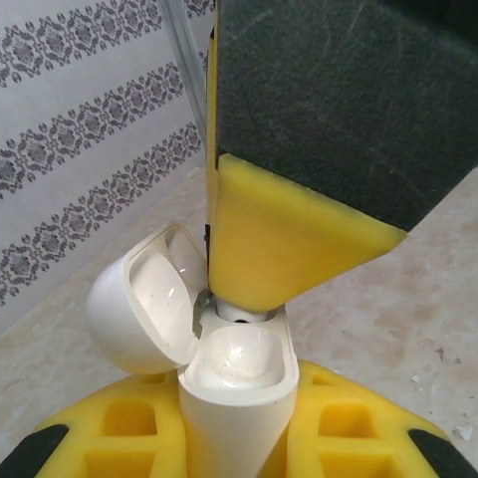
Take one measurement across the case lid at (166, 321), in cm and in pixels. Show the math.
Real size ≈ 2.2 cm
Edge pixels: (121, 258), (193, 357)
Apparent size = sqrt((193 - 121)^2 + (357 - 258)^2) = 122 px
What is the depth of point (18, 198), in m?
0.594
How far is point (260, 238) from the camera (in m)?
0.071
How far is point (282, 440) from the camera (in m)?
0.065
